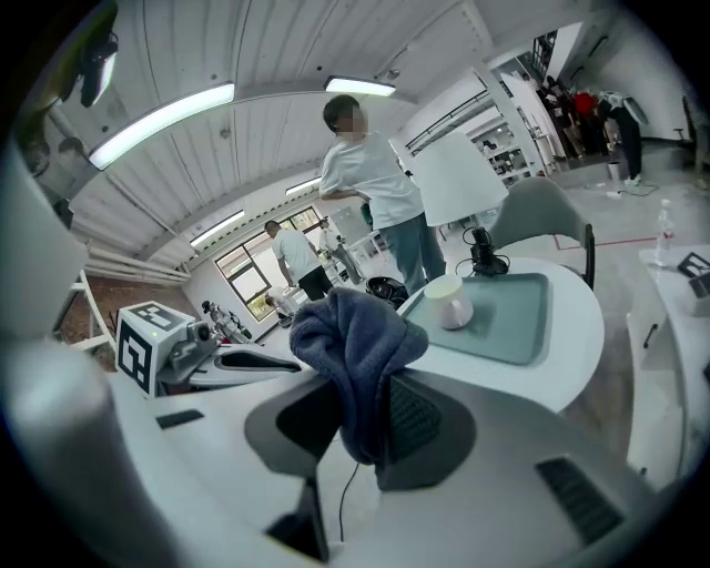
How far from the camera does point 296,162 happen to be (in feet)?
9.181

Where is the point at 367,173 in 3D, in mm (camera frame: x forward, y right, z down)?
(803, 38, -573)

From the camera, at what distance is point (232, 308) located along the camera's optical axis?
3537mm

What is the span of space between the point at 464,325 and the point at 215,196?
359.6 cm

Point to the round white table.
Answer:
(577, 337)

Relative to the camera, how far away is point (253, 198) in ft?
9.321

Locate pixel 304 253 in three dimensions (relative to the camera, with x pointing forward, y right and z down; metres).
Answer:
(1.846, -0.642, -0.316)

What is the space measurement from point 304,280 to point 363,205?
141.75 inches

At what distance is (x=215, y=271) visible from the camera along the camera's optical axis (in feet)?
11.215

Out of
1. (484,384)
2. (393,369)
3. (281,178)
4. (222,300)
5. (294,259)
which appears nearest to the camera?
(393,369)

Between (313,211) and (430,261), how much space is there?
14.362 feet

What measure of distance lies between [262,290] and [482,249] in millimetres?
4623

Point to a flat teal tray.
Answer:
(520,312)

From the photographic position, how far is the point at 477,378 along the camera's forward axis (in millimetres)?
209

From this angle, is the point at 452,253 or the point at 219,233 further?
the point at 219,233

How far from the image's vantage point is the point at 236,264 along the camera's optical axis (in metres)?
3.719

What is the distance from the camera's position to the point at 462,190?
0.278 m

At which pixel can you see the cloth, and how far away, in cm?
(352, 344), 9.1 cm

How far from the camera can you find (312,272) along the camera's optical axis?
1895 millimetres

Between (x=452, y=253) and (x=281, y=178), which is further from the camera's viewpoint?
(x=281, y=178)
